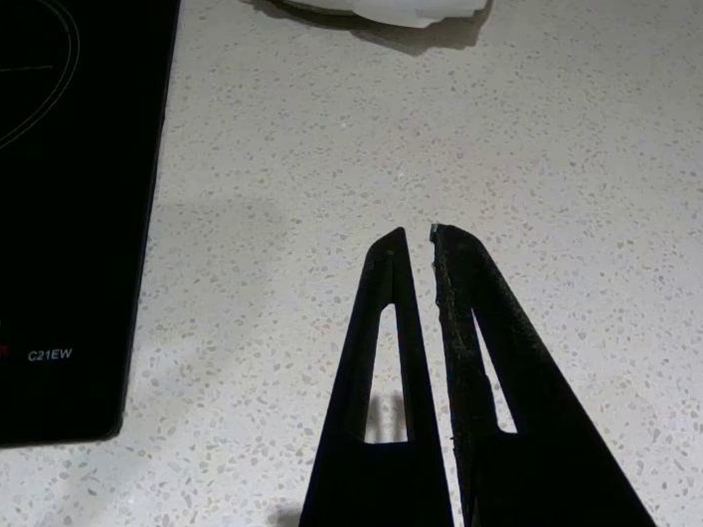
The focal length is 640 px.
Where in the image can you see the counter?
[634,202]

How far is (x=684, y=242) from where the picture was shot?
0.322 m

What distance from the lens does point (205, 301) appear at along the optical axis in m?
0.320

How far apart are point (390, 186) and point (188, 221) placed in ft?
0.359

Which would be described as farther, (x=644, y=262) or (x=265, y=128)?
(x=265, y=128)

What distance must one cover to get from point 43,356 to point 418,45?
0.280 metres

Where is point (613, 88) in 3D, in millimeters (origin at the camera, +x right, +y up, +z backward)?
(158, 105, -382)

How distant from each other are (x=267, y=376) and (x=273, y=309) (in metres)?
0.034

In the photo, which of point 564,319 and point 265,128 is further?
point 265,128

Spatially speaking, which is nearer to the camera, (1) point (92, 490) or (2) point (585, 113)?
(1) point (92, 490)

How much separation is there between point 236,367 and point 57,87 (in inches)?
8.93

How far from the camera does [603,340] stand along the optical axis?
29.7 cm

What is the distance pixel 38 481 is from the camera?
10.99 inches

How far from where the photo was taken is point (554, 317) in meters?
0.304

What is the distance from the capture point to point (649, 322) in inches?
11.80

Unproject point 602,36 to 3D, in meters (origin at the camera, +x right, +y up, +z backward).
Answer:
(0.161, 0.145, -0.405)

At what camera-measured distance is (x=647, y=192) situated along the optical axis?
34.0cm

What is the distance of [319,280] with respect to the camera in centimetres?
32.2
